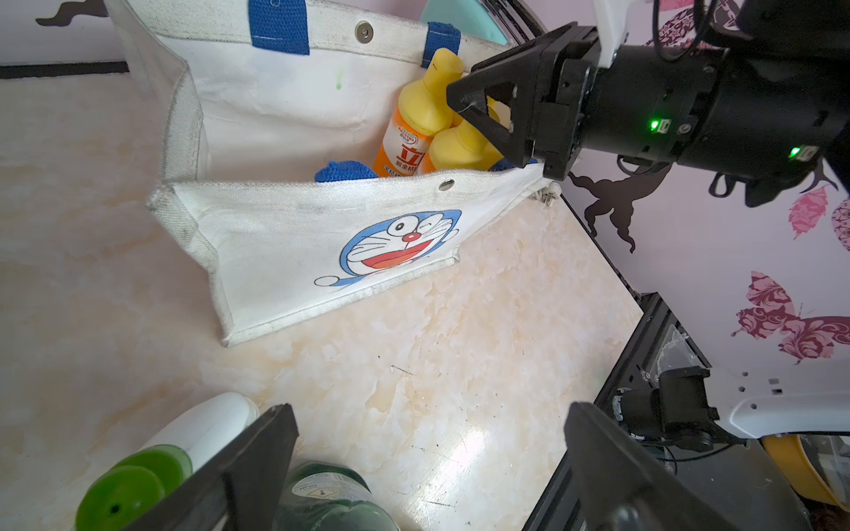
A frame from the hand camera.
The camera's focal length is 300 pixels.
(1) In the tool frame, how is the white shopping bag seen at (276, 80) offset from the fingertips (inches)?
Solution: Move 4.6 in left, 3.8 in up and 7.8 in forward.
